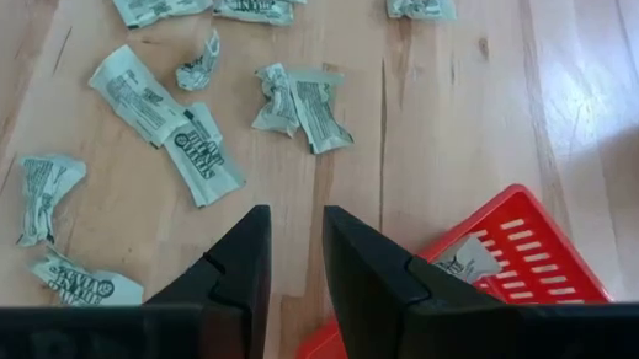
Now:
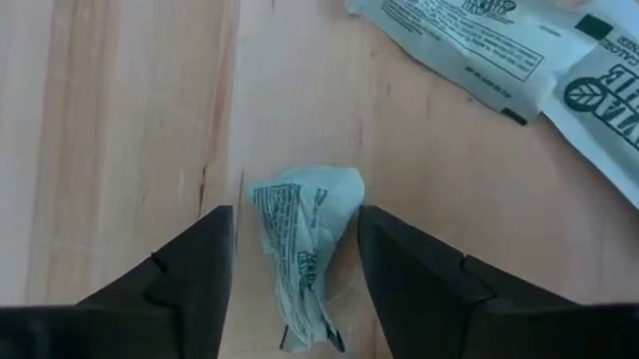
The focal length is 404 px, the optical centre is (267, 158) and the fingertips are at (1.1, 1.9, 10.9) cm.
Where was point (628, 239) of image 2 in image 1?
[186, 202]
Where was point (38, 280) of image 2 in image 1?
out of view
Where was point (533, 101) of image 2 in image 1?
[160, 139]
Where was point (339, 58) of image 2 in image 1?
[81, 106]
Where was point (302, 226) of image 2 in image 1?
[49, 182]
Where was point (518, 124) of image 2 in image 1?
[155, 148]
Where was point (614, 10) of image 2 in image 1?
[197, 110]
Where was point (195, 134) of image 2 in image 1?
out of view
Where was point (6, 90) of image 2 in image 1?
out of view
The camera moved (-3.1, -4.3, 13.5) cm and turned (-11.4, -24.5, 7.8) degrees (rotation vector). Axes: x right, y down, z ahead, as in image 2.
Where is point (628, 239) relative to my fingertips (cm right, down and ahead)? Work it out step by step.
Same point in image 1: (186, 202)
Lens distortion: small
Without the rotation = (186, 202) rotated by (11.4, 24.5, -7.8) degrees = (363, 119)
Parallax in x = 363 − 628 = -265 px
Pixels from centre = 363 − 267 = 96 px
Depth = (focal length × move right − pixels from centre × move ahead) ÷ parallax = (404 × (-3.1) − 96 × 13.5) ÷ (-265) = (-1252.4 − 1296) ÷ (-265) = -2548.4 ÷ (-265) = 9.6 cm
Right of the camera = (x − centre x) × depth ÷ focal length = (628 − 267) × 9.6 ÷ 404 = 8.6 cm
Down from the camera = (y − centre y) × depth ÷ focal length = (239 − 158) × 9.6 ÷ 404 = 1.9 cm
Offset = (right, down, depth) − fingertips = (8.6, 1.9, 9.6) − (1.1, 1.9, 10.9) = (7.5, 0.0, -1.3) cm
Is that point where the fingertips would close? no
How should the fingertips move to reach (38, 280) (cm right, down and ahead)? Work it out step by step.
Same point in image 1: out of view, so can't triangulate
Depth ≈ 13.4 cm
Right of the camera = (x − centre x) × depth ÷ focal length = (38 − 267) × 13.4 ÷ 404 = -7.6 cm
Down from the camera = (y − centre y) × depth ÷ focal length = (280 − 158) × 13.4 ÷ 404 = 4.0 cm
Offset = (right, down, depth) − fingertips = (-7.6, 4.0, 13.4) − (1.1, 1.9, 10.9) = (-8.7, 2.1, 2.5) cm
Is that point where the fingertips would close? no
